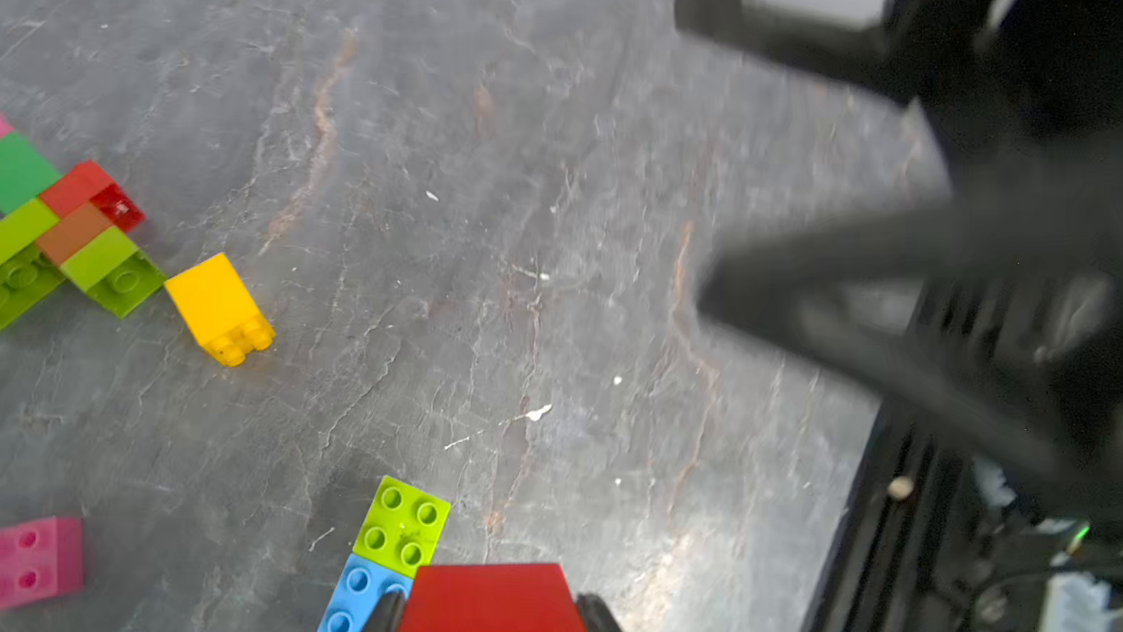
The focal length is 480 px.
Input: Is the lime square brick at (404, 524)'s width bigger than 7 centimeters?
a) No
b) Yes
Output: a
Input: In this picture, how far from the camera is the lime square brick at (404, 524)?
a) 43.2 centimeters
b) 20.3 centimeters
Output: b
Input: ok so the yellow brick at (214, 301) and the blue lego brick at (365, 580), which one is further away from the camera in this shot
a) the yellow brick
b) the blue lego brick
Output: a
